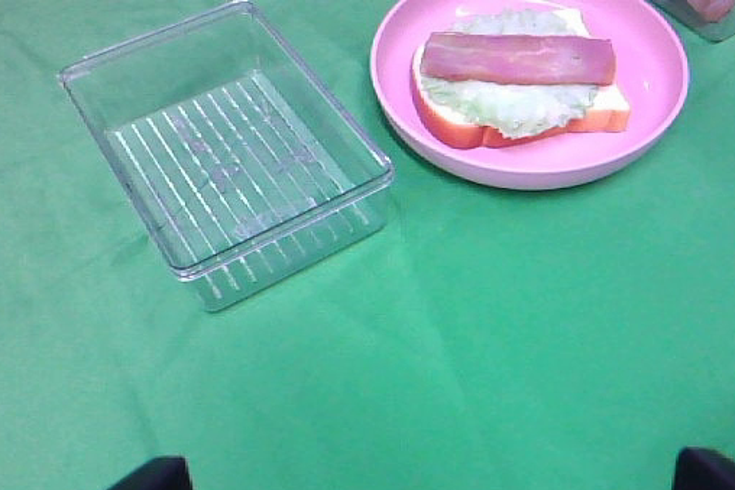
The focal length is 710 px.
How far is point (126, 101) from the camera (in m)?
0.483
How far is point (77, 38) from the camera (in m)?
0.538
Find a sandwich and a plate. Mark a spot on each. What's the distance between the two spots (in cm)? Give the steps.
Sandwich: pixel (508, 78), depth ≈ 46.9 cm
Plate: pixel (653, 72), depth ≈ 49.5 cm
Gap in the image plane ≈ 10.3 cm
Depth gap = 49.5 - 46.9 = 2.6 cm
Total distance = sqrt(gap in the image plane^2 + depth gap^2) = sqrt(10.3^2 + 2.6^2) = 10.6 cm
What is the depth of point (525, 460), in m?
0.364
